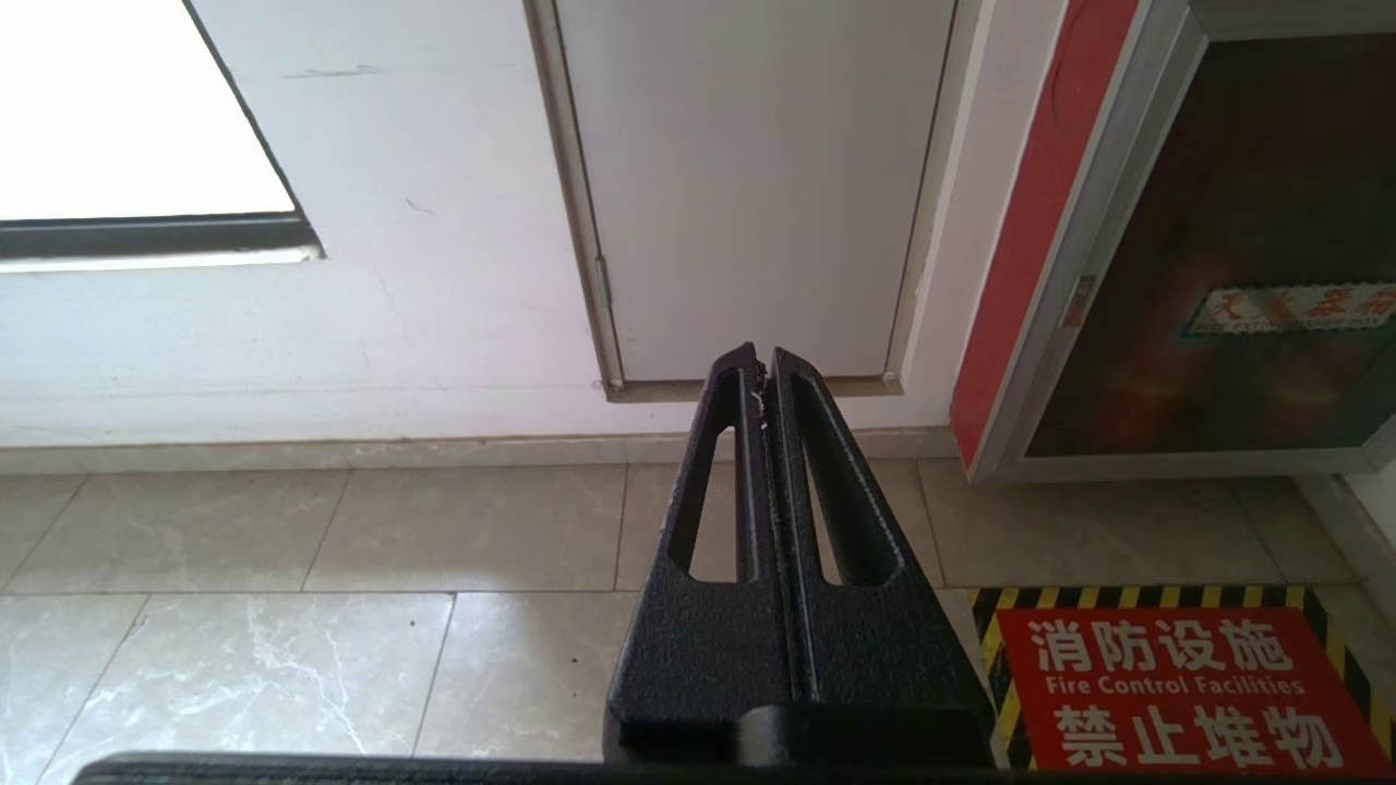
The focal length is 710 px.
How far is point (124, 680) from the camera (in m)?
1.225
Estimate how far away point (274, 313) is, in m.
1.225
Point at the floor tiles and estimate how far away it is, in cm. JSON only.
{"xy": [327, 611], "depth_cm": 129.4}
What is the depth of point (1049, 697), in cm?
112.8
